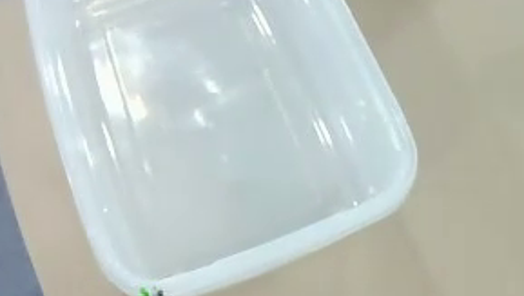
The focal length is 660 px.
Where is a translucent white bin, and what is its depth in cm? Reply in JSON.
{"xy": [231, 129], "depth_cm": 51.7}
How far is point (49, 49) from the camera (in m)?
0.414
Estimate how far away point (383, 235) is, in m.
0.506
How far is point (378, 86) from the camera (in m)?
0.431
